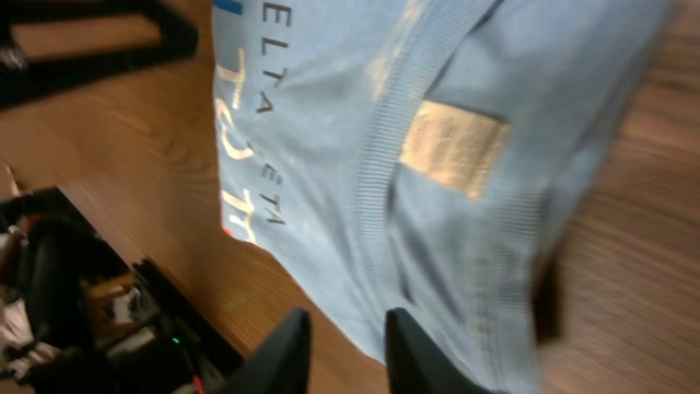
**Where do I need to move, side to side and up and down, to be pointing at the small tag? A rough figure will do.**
0.04 m to the right and 0.04 m up

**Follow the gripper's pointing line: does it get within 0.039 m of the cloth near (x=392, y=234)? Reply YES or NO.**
YES

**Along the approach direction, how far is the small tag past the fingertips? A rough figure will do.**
0.05 m

